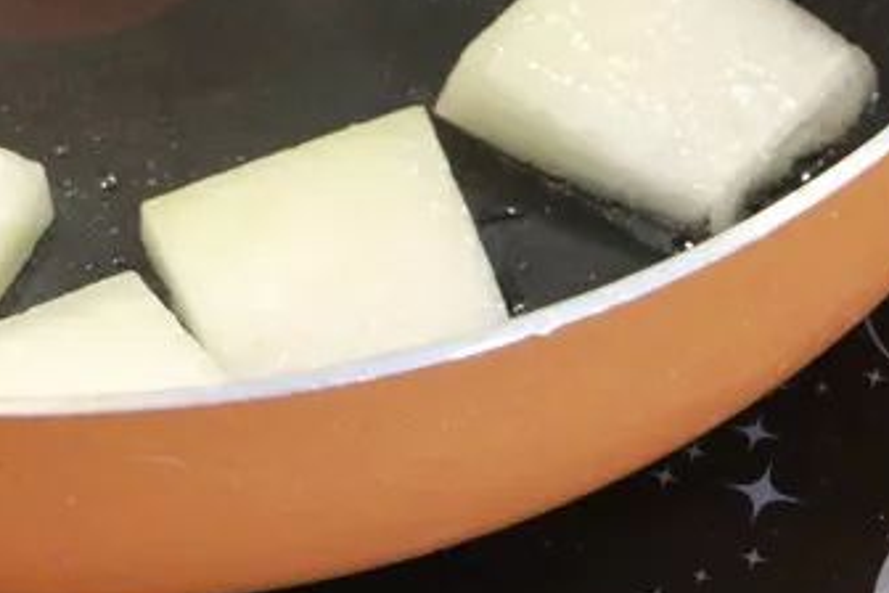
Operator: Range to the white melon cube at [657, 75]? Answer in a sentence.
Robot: The depth of the white melon cube at [657, 75] is 19.7 in.
